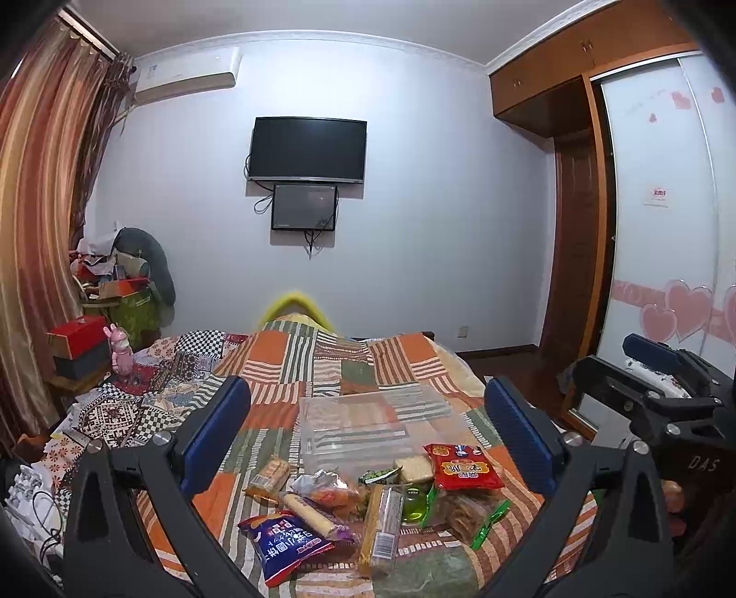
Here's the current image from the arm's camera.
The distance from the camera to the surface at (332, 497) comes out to 28.0 centimeters.
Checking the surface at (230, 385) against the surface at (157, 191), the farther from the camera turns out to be the surface at (157, 191).
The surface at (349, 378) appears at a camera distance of 79.4 centimeters.
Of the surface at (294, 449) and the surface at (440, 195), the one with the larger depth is the surface at (440, 195).
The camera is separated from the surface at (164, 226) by 149.1 centimeters.
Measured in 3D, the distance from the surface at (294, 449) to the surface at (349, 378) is 36.5 centimeters.
